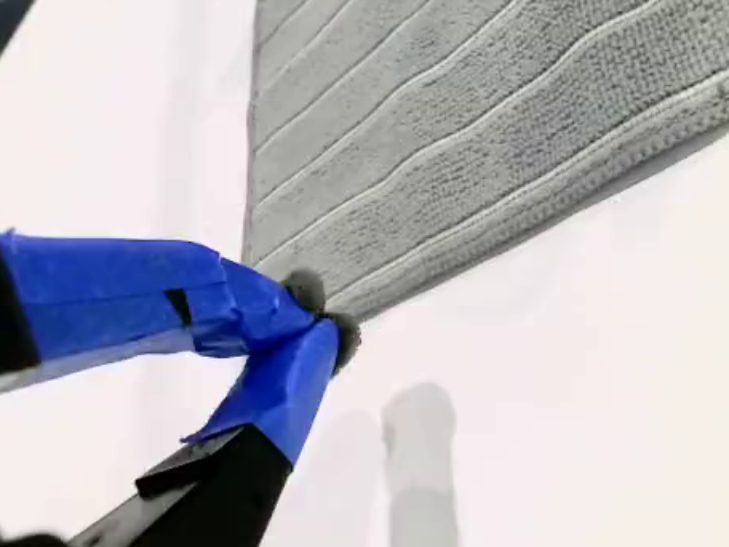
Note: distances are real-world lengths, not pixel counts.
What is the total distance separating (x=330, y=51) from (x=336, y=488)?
112mm

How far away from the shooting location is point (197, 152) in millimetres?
234

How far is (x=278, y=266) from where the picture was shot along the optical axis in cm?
17.9

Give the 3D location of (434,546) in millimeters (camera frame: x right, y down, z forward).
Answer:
(11, 45, 120)

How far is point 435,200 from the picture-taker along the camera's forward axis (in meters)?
0.14

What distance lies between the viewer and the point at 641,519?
9.6cm

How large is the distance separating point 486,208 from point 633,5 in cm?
4.2

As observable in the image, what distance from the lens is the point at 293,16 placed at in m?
0.21

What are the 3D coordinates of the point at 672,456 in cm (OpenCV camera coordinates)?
(4.1, 2.4, 9.6)

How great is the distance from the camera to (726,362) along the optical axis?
9.3cm

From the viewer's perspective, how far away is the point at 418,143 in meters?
0.15

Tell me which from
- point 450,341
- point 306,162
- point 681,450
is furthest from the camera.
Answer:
point 306,162

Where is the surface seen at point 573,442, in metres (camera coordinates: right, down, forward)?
(0.031, 0.025, 0.107)

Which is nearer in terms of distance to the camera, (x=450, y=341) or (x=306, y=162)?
(x=450, y=341)

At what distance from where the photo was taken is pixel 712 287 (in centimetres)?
9.7

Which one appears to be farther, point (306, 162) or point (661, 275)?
point (306, 162)

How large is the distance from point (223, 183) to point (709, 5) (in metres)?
0.14

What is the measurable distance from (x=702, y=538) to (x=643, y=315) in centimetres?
3.0

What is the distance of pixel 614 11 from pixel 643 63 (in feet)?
0.04

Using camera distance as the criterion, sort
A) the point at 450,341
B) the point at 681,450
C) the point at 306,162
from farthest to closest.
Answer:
the point at 306,162, the point at 450,341, the point at 681,450

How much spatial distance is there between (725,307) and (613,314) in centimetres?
1.6

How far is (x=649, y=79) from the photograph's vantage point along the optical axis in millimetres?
113
